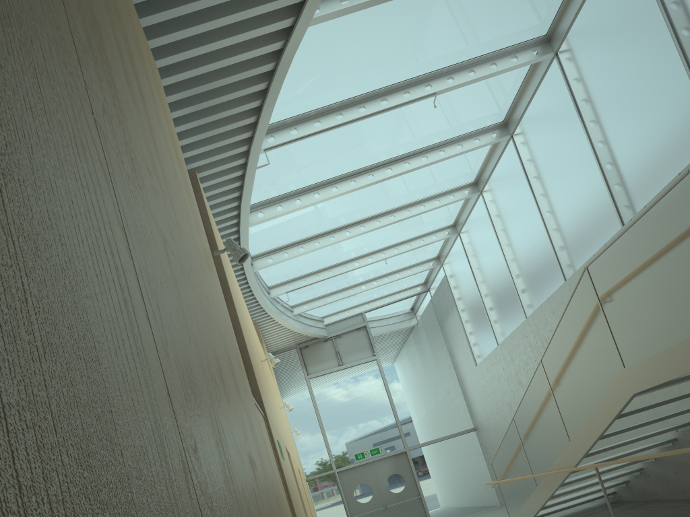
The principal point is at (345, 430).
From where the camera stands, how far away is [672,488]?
758 centimetres

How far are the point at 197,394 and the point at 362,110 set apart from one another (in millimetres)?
7308

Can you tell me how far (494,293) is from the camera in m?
11.5

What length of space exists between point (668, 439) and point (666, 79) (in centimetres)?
404

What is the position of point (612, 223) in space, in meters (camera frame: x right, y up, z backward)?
(3.39, 2.61, -7.24)

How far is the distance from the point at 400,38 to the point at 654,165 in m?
3.13

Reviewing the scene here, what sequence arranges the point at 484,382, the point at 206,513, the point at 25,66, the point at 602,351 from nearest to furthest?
the point at 25,66 < the point at 206,513 < the point at 602,351 < the point at 484,382

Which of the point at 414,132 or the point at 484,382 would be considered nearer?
the point at 414,132

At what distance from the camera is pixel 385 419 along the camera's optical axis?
15256mm

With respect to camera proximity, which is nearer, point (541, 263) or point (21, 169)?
point (21, 169)

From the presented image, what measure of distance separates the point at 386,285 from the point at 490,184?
491 centimetres

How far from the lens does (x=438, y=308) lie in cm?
1530

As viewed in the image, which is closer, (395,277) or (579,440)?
(579,440)

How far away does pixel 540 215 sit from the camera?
29.2 ft

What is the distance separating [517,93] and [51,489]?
972 cm

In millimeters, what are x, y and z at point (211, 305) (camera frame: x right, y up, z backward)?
(-547, 506, -2339)

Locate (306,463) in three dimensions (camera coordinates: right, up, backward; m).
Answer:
(-1.02, -0.89, -15.01)

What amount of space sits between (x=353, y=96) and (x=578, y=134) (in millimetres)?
2945

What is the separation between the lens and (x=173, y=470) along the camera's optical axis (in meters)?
0.86

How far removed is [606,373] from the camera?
5.47 meters

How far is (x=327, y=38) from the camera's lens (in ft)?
19.6

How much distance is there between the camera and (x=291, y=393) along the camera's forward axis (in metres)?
15.3

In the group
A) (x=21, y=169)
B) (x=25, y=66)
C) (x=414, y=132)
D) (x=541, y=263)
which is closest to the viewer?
(x=21, y=169)
